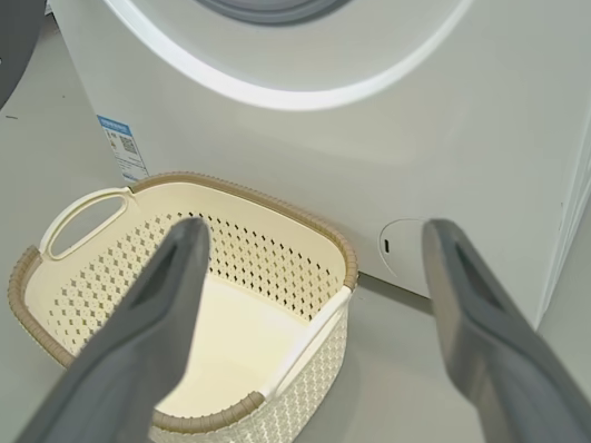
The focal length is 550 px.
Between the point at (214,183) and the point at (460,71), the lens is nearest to the point at (460,71).
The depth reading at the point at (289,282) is 605 millimeters.
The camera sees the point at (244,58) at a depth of 544 millimeters.
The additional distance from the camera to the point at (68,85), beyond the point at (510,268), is 677 millimeters.
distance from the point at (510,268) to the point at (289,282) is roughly 227 millimeters
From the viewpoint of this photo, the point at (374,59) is 463 millimeters away.
